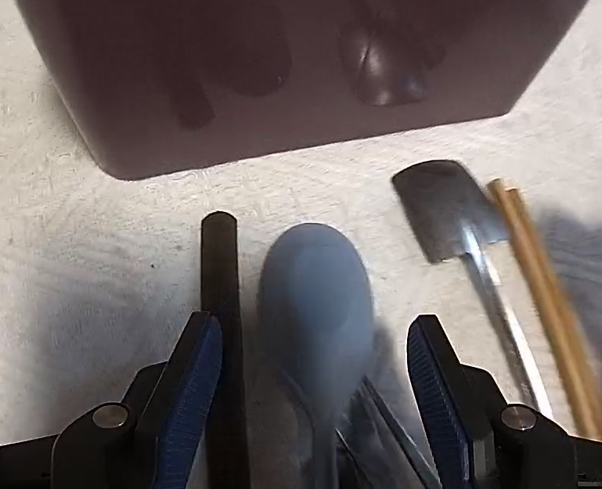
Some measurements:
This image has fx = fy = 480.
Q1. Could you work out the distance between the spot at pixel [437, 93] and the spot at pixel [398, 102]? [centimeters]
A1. 1.6

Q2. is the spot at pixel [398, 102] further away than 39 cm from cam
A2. No

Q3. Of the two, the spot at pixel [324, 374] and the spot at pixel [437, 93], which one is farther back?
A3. spot at pixel [437, 93]

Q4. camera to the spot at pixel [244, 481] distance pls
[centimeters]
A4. 12.8

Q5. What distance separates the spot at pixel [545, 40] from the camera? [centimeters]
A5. 14.5

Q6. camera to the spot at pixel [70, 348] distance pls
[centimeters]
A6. 13.9

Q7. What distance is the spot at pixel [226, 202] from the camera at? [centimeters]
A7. 16.3

